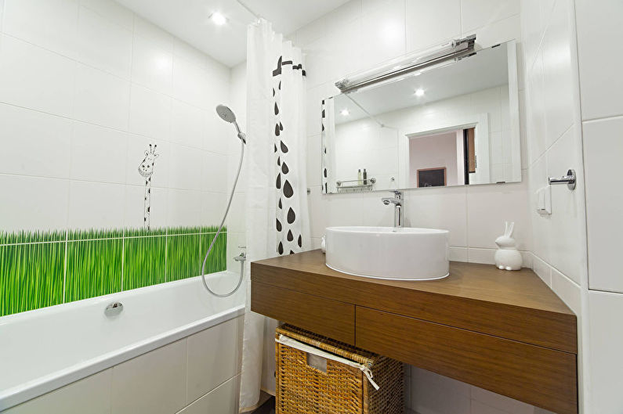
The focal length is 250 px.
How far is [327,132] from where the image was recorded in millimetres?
1688

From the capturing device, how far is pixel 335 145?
165 cm

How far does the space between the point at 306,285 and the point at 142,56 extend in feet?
6.43

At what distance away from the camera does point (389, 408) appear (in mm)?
1120

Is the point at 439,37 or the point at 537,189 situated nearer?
the point at 537,189

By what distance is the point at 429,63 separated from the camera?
1.29m

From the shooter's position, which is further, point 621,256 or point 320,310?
point 320,310

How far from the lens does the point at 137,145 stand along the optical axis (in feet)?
5.77

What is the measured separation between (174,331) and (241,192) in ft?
4.15

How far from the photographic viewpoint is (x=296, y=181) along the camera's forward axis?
165 cm

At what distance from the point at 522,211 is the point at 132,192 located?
222 centimetres

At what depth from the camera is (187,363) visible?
1.24 meters

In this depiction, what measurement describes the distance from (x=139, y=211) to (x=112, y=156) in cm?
39

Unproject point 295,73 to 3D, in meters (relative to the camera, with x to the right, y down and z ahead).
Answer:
(-0.11, -0.91, 1.72)

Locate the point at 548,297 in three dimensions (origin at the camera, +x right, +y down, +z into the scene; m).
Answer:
(0.63, 0.24, 0.68)

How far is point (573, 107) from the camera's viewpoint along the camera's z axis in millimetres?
509

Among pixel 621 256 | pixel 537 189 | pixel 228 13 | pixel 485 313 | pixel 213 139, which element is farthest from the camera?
pixel 213 139

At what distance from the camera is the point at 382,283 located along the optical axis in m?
0.83

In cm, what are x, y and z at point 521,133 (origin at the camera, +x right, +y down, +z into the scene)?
(90, -32, 109)

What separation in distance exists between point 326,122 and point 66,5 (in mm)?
1634

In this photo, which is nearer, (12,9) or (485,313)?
(485,313)

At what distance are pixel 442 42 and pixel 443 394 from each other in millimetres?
1716

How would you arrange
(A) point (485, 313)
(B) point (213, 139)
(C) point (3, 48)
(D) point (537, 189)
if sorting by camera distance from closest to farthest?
(A) point (485, 313)
(D) point (537, 189)
(C) point (3, 48)
(B) point (213, 139)
